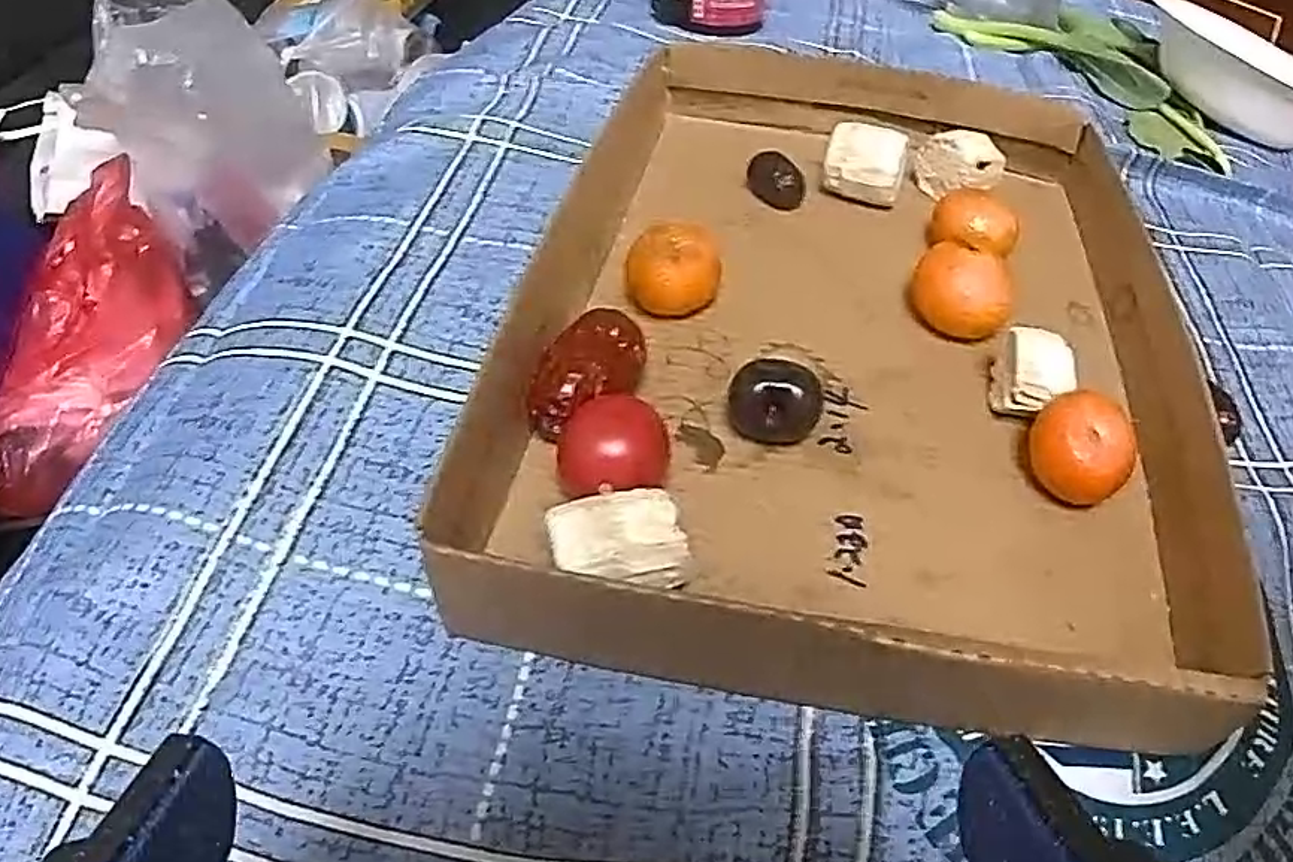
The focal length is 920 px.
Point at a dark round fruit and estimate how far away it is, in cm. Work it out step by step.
Pixel: (772, 401)
Edges: (727, 401), (823, 401)
Apparent span = 823 - 727 = 96 px
Actual span ~ 2.7 cm
Distance from the camera = focal length * actual span / apparent span = 920 * 2.7 / 96 = 25.9 cm
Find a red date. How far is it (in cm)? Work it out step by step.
Pixel: (599, 354)
Edges: (526, 405), (640, 331)
Apparent span = sqrt((640 - 526)**2 + (405 - 331)**2) = 136 px
Actual span ~ 4.1 cm
Distance from the camera = focal length * actual span / apparent span = 920 * 4.1 / 136 = 27.7 cm
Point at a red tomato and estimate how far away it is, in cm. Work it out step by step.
Pixel: (615, 441)
Edges: (557, 450), (668, 434)
Apparent span = sqrt((668 - 557)**2 + (450 - 434)**2) = 112 px
Actual span ~ 2.9 cm
Distance from the camera = focal length * actual span / apparent span = 920 * 2.9 / 112 = 23.8 cm
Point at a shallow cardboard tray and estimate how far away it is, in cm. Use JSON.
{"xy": [1005, 610], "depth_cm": 22.3}
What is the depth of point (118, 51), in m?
0.614
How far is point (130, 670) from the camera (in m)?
0.199
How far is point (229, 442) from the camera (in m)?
0.252
